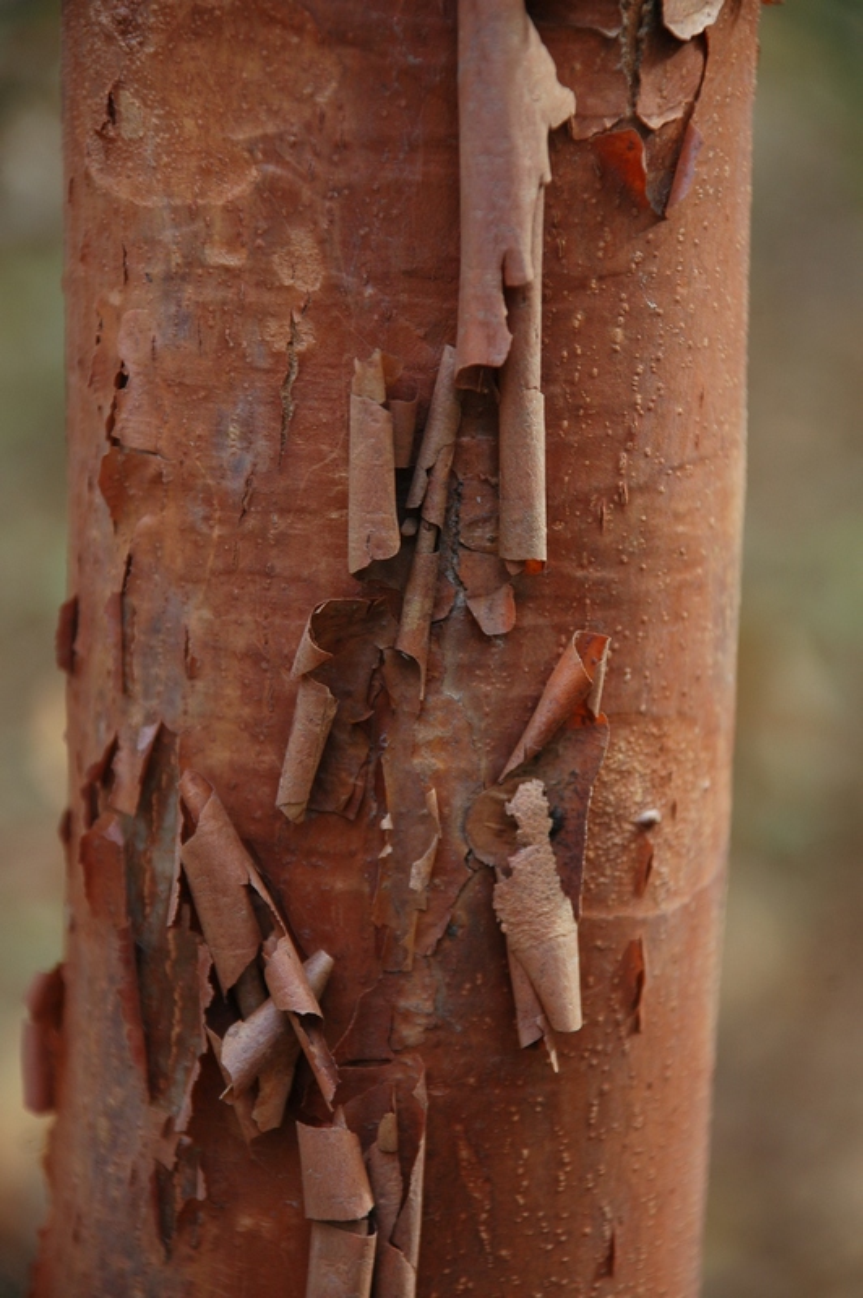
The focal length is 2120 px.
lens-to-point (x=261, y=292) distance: 43.3 cm
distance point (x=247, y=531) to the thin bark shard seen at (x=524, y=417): 6.3 cm
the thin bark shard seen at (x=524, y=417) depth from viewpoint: 42.8 cm
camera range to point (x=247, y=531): 44.2 cm
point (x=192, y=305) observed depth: 43.8 cm
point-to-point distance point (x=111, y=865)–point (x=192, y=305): 12.4 cm
